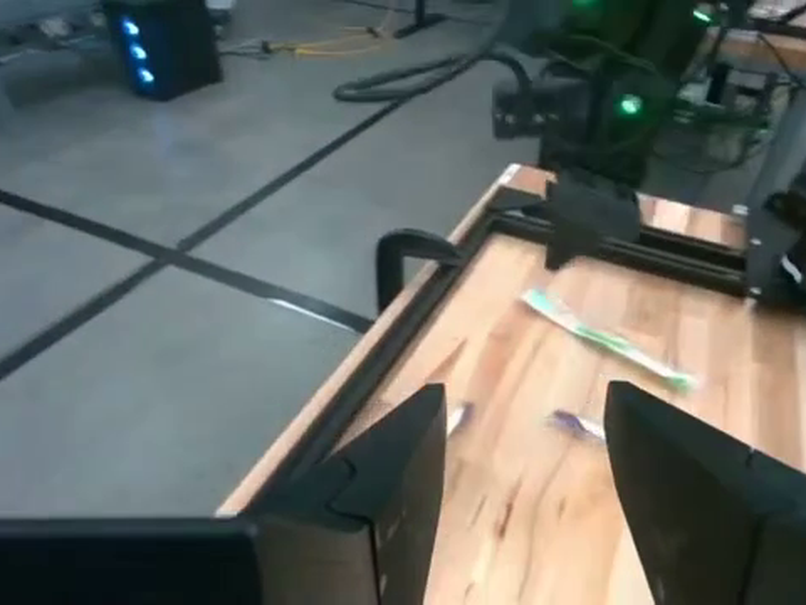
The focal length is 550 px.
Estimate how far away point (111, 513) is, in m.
1.248
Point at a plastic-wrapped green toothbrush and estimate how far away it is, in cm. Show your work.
Location: (539, 301)
Opposite edges: (524, 293), (693, 389)
Apparent size = √((693 − 524)² + (389 − 293)²) = 194 px
Actual size ≈ 19.6 cm
Distance = focal length × actual size / apparent size = 550 × 19.6 / 194 = 55.6 cm
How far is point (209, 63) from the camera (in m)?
3.187
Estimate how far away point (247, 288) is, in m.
1.871
